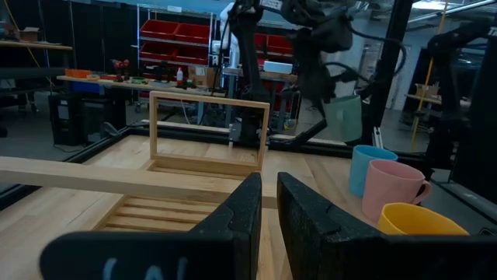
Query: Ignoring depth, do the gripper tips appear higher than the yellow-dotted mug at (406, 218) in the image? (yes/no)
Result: Yes
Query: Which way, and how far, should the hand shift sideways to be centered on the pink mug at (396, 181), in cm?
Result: 23.2 to the right
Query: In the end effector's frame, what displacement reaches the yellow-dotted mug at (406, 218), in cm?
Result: 19.2 to the right, 14.8 down, 17.5 forward
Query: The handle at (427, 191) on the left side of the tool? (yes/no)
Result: No
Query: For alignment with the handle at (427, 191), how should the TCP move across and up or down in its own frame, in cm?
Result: 29.4 to the right, 17.0 down
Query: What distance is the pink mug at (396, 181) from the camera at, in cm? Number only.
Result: 41.6
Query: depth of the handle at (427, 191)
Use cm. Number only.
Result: 42.8
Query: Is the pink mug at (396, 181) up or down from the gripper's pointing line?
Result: down
